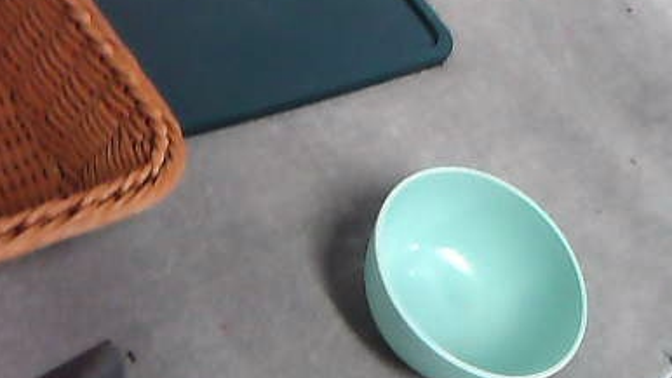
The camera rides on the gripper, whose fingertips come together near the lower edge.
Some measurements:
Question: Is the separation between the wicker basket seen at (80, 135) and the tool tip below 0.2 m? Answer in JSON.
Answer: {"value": false}

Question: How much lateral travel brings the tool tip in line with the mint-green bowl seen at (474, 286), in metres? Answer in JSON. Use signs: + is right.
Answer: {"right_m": 0.029}

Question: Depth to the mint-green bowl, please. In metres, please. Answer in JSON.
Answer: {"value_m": 0.445}

